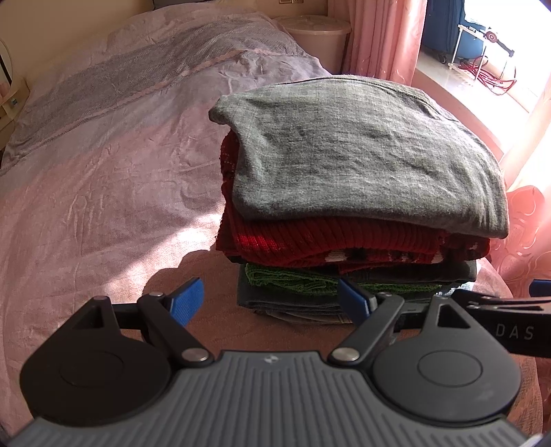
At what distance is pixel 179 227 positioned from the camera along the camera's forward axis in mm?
440

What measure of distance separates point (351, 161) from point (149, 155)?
0.512 meters

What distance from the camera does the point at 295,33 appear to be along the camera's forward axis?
1084 mm

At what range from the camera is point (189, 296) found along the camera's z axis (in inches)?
4.64

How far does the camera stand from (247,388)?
0.161 ft

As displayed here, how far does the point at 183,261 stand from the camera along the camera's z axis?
1.314ft

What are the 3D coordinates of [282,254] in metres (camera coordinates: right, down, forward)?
(0.008, 0.025, 0.177)

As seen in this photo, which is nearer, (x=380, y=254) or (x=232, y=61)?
(x=380, y=254)

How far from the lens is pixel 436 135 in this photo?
0.199m

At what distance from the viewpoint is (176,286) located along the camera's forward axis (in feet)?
1.225

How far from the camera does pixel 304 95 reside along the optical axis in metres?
0.229

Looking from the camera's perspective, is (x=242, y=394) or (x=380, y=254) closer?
(x=242, y=394)

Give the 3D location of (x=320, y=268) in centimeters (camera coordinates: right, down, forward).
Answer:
(5.0, 4.9, 25.1)

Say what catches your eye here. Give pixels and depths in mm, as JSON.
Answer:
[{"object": "bed", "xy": [103, 179], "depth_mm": 509}]

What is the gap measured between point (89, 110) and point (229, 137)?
90.7 centimetres

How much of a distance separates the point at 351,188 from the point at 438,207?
0.070 metres

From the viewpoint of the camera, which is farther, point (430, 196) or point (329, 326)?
point (329, 326)

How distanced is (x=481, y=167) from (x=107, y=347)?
0.288 metres
